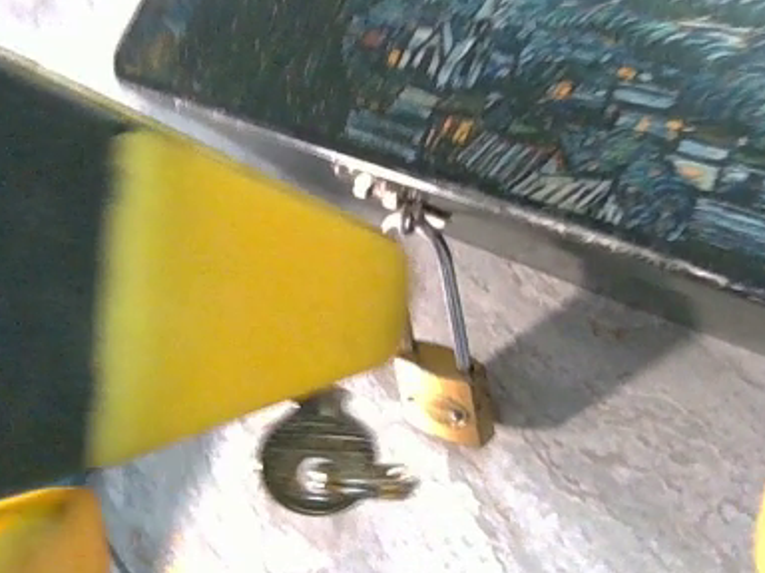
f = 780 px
> Would the horizontal pixel coordinate of the centre be smaller than that of the painted box at (688,16)?
yes
> If the robot turned its wrist camera as little as possible so that the painted box at (688,16) just slipped out of view, would it turn right or left?
left
